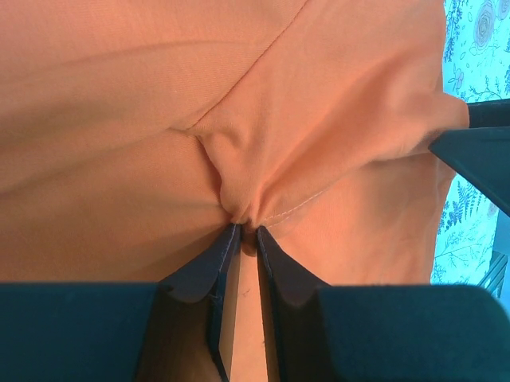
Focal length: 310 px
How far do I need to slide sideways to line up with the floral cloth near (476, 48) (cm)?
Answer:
19.4 centimeters right
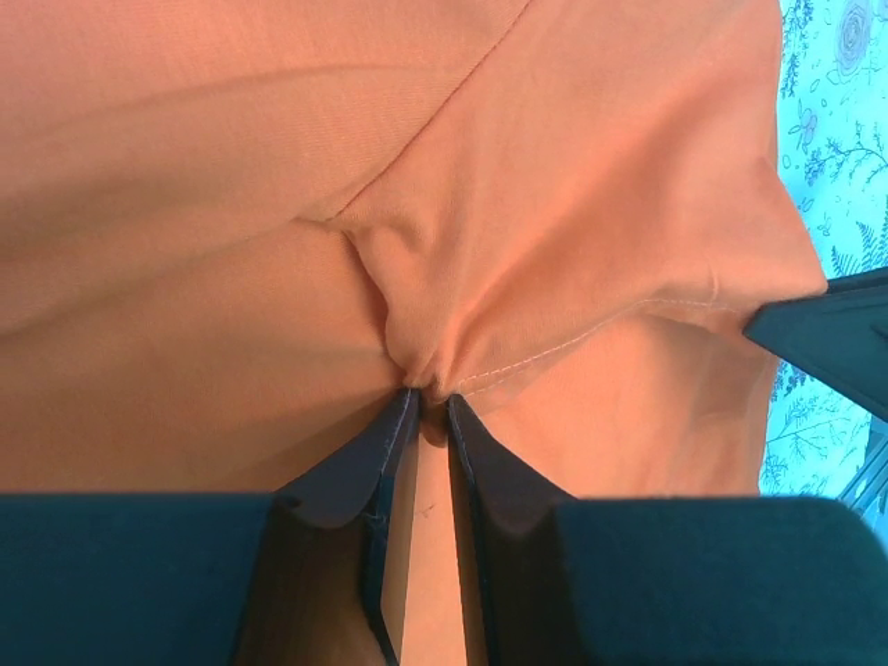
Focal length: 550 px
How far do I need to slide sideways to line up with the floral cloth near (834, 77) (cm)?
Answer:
19.2 centimeters right
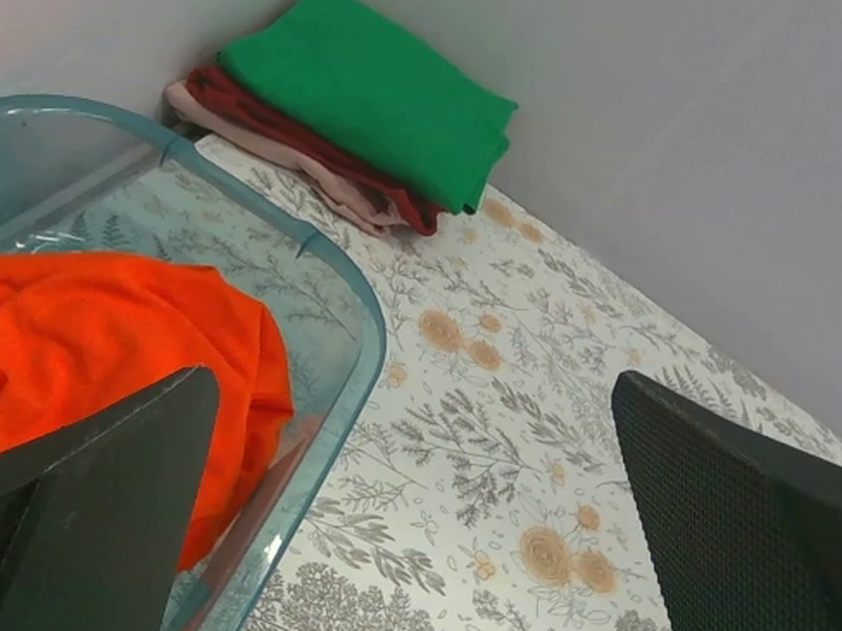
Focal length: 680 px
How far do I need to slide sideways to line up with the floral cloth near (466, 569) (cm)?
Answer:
3.1 centimeters right
